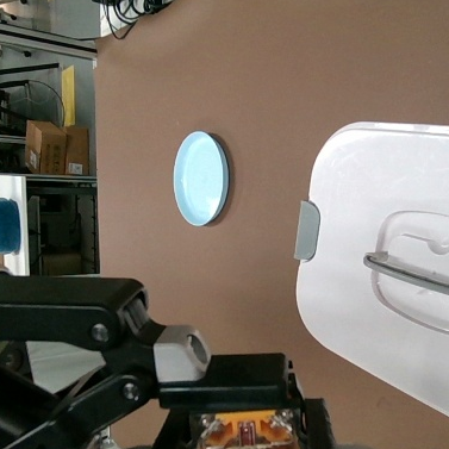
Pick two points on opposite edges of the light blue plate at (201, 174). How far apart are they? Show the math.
Real span ≈ 18.8 cm
Edges: (201, 131), (201, 225)
Apparent span = 225 - 131 = 94 px
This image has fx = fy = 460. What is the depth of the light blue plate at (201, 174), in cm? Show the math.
Distance from the camera = focal length * real span / apparent span = 460 * 18.8 / 94 = 92.0 cm
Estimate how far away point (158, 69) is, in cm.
105.2
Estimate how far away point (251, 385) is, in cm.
10.6
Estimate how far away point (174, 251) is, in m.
1.056
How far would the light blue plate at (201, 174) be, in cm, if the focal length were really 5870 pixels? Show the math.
Distance from the camera = focal length * real span / apparent span = 5870 * 18.8 / 94 = 1174.0 cm
